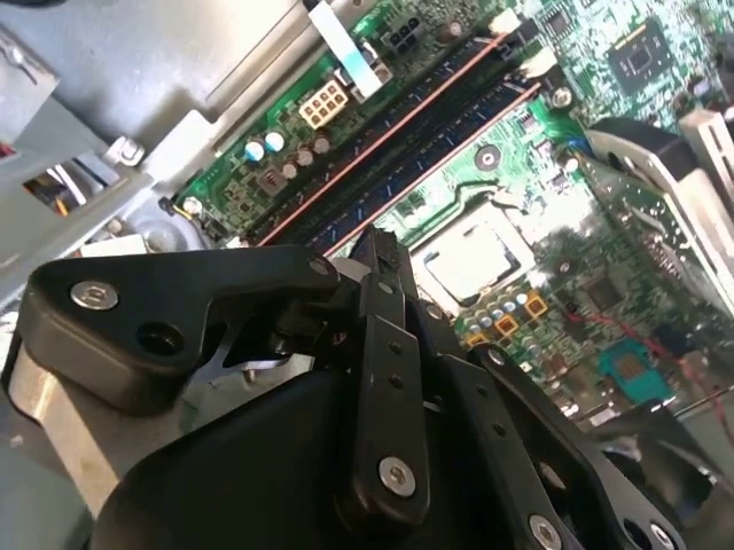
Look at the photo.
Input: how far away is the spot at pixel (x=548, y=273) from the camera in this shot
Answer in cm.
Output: 23.9 centimetres
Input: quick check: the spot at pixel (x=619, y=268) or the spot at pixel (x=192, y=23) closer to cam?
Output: the spot at pixel (x=192, y=23)
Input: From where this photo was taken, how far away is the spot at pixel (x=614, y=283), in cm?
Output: 24.3 centimetres
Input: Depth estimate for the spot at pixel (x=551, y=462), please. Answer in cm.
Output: 9.3 centimetres
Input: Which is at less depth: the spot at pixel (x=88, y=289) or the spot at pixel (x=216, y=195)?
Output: the spot at pixel (x=88, y=289)
